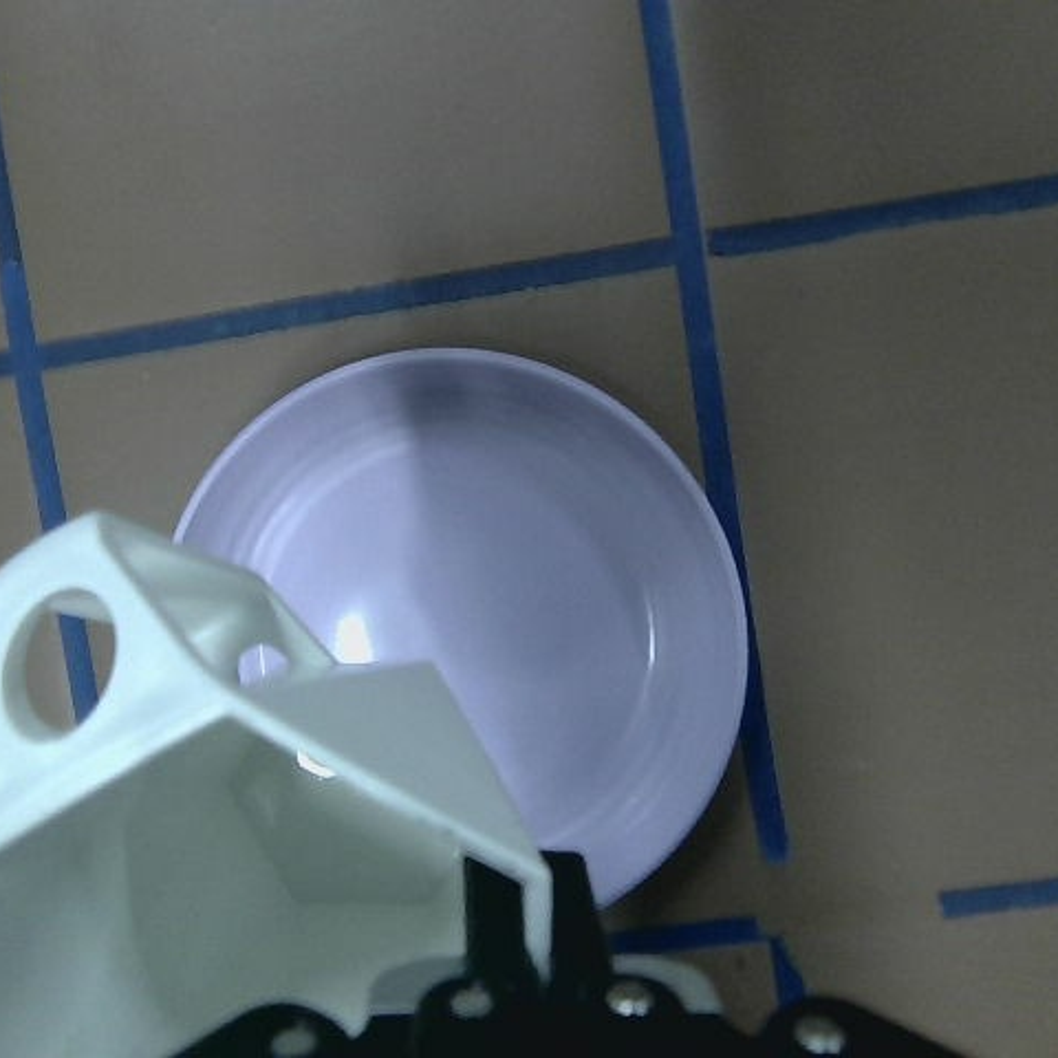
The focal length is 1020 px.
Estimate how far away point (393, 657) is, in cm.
36.4
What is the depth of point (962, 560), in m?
0.35
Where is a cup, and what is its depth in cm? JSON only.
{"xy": [186, 838], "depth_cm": 18.4}
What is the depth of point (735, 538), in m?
0.36
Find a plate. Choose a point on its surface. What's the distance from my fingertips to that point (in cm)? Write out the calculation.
Where the fingertips would meet: pixel (534, 899), depth ~ 16.0 cm
Plate: pixel (514, 554), depth ~ 35.7 cm
Ahead = object depth - fingertip depth = 35.7 - 16.0 = 19.7 cm
Right of the fingertips ~ 0.8 cm
Down from the fingertips ~ -4.9 cm
Distance = sqrt(ahead**2 + right**2 + down**2) = sqrt(19.7**2 + 0.8**2 + (-4.9)**2) = 20.3 cm
